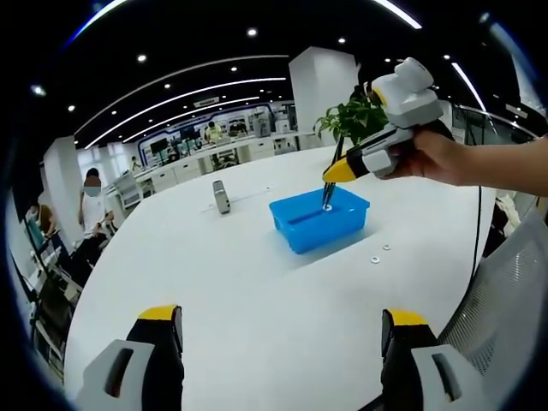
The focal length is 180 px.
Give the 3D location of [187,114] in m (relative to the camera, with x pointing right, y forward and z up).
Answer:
(-2.754, 3.919, 3.057)

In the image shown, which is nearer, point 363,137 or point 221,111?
point 363,137

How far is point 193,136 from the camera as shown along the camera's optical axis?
423.5cm

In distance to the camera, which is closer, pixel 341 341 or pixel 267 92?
pixel 341 341

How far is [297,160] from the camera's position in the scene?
91.5 centimetres

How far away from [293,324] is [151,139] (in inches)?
237.10

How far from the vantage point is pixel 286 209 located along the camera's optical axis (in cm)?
38.0

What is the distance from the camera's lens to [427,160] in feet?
0.522

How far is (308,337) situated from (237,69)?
4.672 metres

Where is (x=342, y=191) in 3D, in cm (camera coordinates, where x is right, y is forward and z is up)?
(13.0, 38.6, 6.8)

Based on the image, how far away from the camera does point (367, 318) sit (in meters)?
0.181

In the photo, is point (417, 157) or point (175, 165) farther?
point (175, 165)

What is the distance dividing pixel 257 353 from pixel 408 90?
0.330m

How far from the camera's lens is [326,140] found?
2.726m

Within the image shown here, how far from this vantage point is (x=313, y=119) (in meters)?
2.824

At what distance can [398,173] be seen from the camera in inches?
7.79

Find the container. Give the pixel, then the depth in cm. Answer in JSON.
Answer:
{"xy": [318, 224], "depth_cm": 28.5}

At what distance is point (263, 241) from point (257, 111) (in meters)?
5.305
